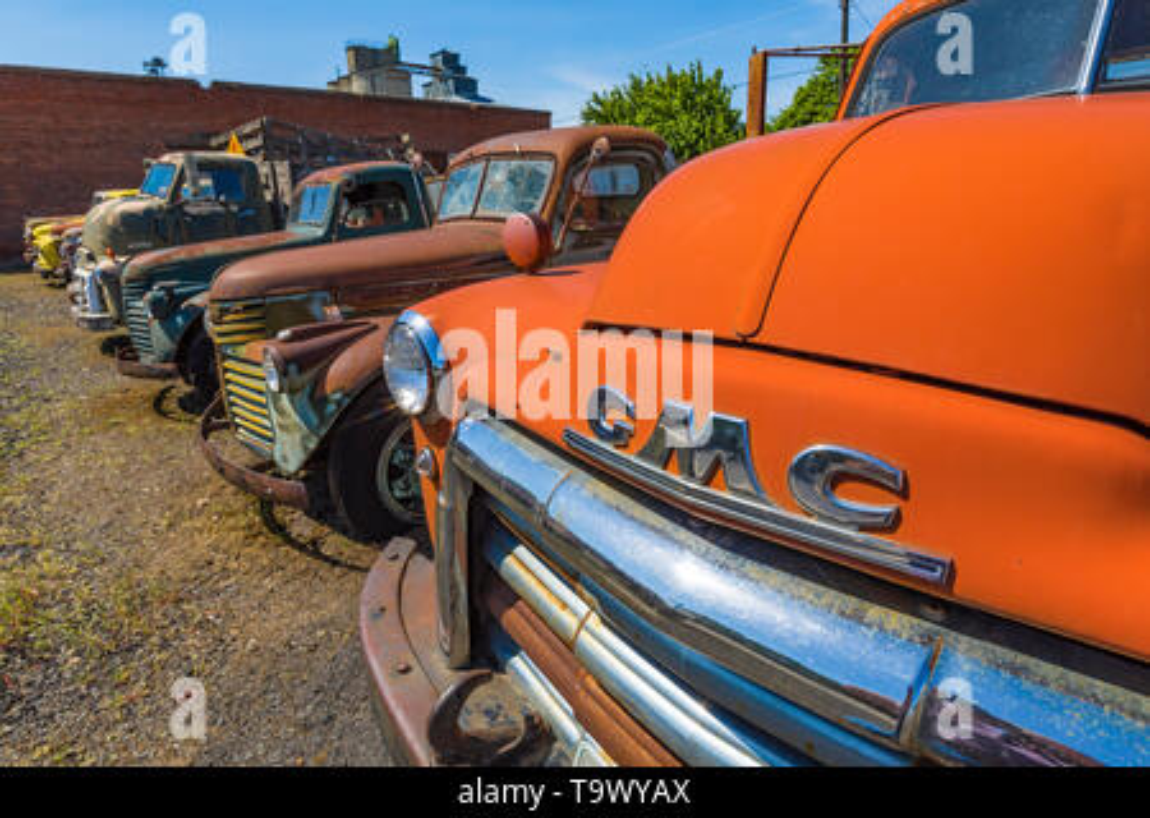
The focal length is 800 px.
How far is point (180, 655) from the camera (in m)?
2.386
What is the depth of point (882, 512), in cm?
115.0
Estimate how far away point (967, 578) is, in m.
1.105
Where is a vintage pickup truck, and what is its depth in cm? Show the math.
Location: (356, 302)
Edge pixels: (223, 471), (637, 129)
Size in pixels = √((637 − 223)² + (471 − 129)²) = 537 px
True size ≈ 215.3 cm
Depth = focal length × true size / size in pixels = 800 × 215.3 / 537 = 320.7 cm
